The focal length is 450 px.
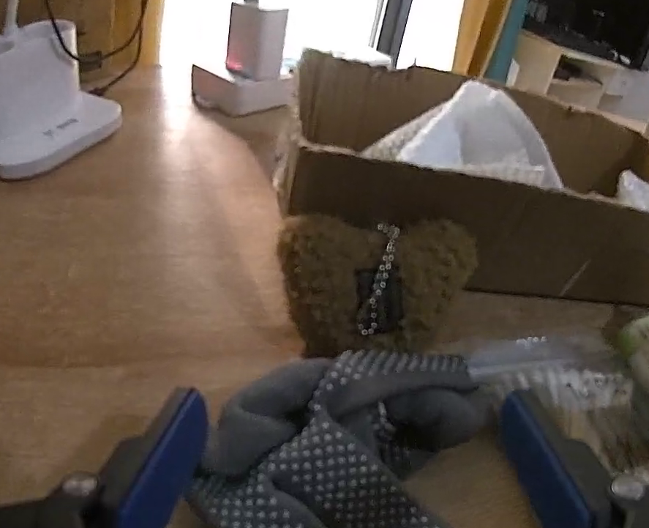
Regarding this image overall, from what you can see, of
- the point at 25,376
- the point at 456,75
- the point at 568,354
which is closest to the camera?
the point at 25,376

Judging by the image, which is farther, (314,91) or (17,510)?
(314,91)

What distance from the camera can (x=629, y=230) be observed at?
0.561ft

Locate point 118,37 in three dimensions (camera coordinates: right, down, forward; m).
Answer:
(-0.203, -0.220, 0.365)

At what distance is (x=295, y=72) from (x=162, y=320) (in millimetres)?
130

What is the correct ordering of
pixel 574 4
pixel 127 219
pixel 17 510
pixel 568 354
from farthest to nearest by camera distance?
pixel 574 4, pixel 127 219, pixel 568 354, pixel 17 510

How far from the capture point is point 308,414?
0.122m

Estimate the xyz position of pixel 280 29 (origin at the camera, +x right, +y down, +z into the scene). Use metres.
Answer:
(-0.033, -0.168, 0.291)

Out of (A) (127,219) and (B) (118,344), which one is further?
(A) (127,219)

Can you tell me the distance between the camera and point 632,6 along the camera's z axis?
1254 millimetres

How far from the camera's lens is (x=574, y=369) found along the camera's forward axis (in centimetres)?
14.4

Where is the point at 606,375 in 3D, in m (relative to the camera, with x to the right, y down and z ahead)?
(0.109, 0.042, 0.145)

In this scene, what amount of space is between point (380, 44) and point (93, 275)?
121.9cm

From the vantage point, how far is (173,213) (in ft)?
0.730

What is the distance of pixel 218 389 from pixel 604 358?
15.3 centimetres

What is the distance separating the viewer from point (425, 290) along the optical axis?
159mm

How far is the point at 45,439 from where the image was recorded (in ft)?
0.405

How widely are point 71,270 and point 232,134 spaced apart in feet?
0.510

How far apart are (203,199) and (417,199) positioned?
4.85 inches

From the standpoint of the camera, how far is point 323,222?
0.165m

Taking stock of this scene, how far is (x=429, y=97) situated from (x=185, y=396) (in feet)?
0.741

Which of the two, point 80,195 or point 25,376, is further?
point 80,195

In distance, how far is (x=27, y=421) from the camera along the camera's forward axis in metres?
0.126
